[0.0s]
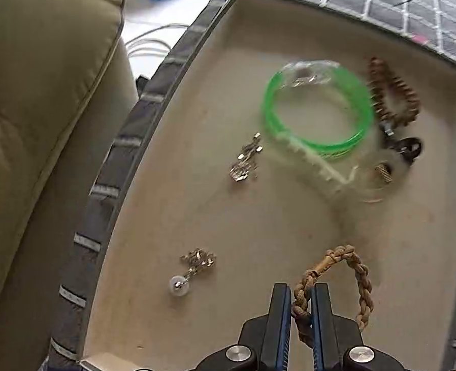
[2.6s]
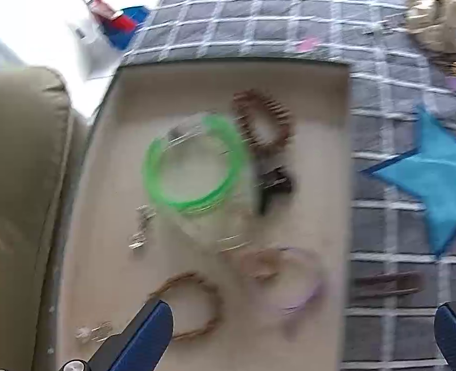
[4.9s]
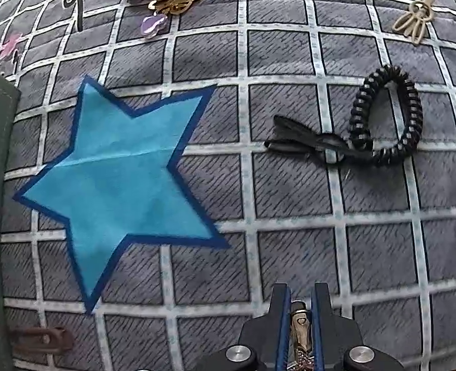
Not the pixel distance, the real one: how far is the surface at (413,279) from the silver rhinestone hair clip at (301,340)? About 7.4 cm
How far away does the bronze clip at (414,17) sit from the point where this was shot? About 16.8 cm
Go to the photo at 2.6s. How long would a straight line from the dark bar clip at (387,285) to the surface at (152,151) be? About 20.6 cm
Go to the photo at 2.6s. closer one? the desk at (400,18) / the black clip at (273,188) The black clip
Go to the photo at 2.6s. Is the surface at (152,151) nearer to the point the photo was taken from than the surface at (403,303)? No
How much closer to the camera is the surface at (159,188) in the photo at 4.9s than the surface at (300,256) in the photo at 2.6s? 5.1 cm
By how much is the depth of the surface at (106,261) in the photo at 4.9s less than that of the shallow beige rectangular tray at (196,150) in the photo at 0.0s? 6.0 cm
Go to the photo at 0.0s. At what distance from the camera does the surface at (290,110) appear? About 22.0 cm
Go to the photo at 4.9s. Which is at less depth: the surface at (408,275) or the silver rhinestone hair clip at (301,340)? The silver rhinestone hair clip at (301,340)
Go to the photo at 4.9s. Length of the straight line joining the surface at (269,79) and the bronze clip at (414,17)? About 11.9 cm
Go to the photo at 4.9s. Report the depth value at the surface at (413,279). About 13.5 cm
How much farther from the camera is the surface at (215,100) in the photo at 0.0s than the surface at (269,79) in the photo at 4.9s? 6.0 cm
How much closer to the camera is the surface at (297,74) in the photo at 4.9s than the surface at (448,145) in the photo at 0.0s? 4.2 cm
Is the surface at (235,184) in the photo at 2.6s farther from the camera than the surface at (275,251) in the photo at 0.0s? Yes
